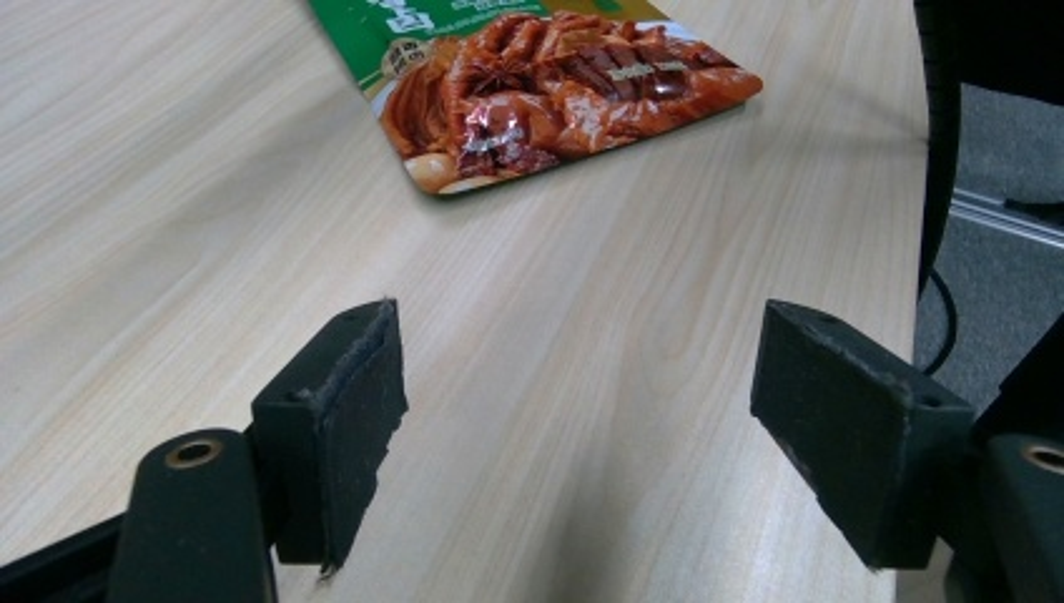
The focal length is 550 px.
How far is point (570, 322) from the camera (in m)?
0.176
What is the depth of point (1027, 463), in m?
0.062
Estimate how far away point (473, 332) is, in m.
0.173
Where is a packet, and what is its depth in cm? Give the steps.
Position in the image: (510, 86)
Edge pixels: (367, 97), (749, 97)
Span in pixels = 749 − 367 = 382 px
True span ≈ 16.6 cm
Depth = focal length × true span / span in pixels = 550 × 16.6 / 382 = 23.9 cm
